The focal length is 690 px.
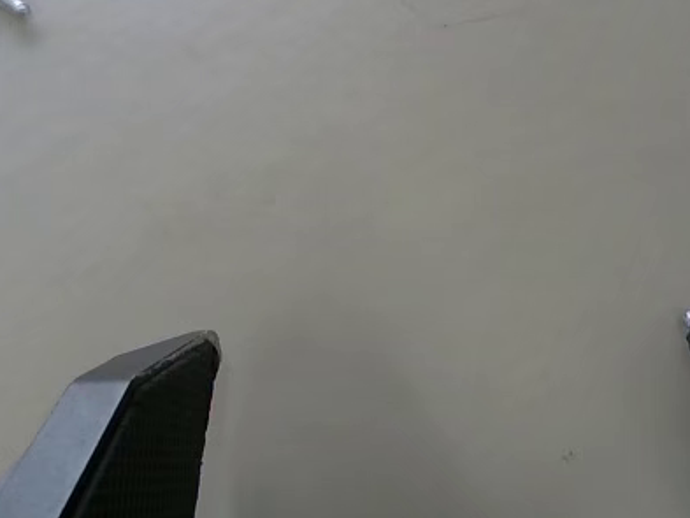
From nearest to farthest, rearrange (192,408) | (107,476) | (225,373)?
(107,476)
(192,408)
(225,373)

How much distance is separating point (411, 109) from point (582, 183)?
3.5 centimetres

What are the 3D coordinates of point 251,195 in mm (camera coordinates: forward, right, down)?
(127, -17, -11)

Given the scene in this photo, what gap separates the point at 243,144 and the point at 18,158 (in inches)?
1.78

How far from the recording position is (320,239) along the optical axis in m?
0.12

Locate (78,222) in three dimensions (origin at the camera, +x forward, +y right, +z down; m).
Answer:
(0.130, -0.049, -0.007)

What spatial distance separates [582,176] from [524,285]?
0.02m

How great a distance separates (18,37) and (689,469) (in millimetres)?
154

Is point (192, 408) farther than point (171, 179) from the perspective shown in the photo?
No

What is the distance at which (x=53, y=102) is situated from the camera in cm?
14.4

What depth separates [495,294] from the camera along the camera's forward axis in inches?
4.34

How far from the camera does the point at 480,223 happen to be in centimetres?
11.6

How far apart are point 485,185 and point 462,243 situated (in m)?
0.01

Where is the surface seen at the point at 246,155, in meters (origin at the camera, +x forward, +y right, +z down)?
(0.131, -0.018, -0.019)

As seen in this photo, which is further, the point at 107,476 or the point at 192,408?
the point at 192,408

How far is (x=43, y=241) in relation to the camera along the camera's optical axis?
0.13 meters

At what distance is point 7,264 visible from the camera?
128mm

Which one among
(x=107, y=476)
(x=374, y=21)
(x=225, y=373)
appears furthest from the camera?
(x=374, y=21)

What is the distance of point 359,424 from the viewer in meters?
0.10

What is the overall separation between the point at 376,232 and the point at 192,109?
0.05m

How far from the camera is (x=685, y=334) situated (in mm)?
101

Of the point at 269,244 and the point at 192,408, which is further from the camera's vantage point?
the point at 269,244

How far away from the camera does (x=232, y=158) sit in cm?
13.1
